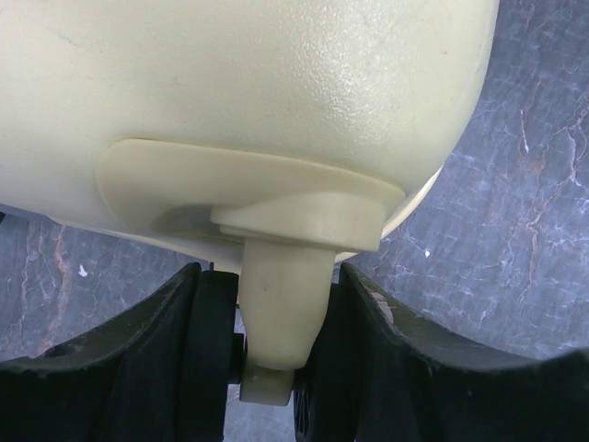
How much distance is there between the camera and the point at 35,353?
0.337 meters

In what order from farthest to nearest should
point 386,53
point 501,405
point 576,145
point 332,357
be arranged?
point 576,145 → point 332,357 → point 386,53 → point 501,405

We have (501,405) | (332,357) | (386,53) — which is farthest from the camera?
(332,357)

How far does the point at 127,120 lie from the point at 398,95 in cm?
6.3

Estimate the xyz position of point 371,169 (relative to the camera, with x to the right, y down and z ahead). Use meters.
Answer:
(0.018, -0.012, 0.097)

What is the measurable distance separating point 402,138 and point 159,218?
6.7 centimetres

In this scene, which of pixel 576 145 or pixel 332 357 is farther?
pixel 576 145

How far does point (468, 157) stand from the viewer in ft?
1.035

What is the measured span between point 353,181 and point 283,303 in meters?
0.036

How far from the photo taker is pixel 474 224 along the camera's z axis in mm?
316

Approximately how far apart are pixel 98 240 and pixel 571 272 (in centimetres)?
38.2

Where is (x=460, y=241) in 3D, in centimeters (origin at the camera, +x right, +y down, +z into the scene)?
(13.0, 1.6, 31.7)

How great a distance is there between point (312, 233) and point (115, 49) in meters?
0.060

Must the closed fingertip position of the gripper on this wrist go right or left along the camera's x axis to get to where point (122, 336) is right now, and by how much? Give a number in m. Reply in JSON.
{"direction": "left", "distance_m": 0.027}

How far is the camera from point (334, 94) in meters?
0.088

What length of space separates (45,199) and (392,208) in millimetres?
98

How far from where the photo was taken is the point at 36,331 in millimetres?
337

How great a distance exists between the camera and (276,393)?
0.116 m

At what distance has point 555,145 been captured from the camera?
312mm

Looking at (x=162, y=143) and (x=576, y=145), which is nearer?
(x=162, y=143)

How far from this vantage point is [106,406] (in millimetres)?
61

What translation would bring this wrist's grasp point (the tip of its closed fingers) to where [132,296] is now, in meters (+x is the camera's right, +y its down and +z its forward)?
(-0.129, 0.046, 0.183)

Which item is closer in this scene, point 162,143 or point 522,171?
point 162,143

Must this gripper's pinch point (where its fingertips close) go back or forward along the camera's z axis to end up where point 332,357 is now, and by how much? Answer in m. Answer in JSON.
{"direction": "back", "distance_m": 0.040}

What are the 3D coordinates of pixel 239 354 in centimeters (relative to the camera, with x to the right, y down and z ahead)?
(-1.6, 3.9, 11.4)

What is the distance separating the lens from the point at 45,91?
0.293 feet

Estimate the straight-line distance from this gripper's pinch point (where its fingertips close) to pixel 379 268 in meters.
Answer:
0.189
